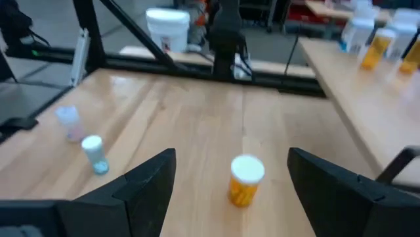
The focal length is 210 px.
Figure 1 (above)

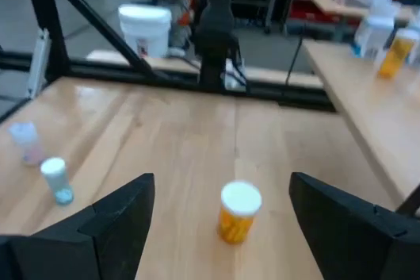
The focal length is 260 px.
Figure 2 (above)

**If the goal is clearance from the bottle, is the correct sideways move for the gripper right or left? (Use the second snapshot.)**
Left.

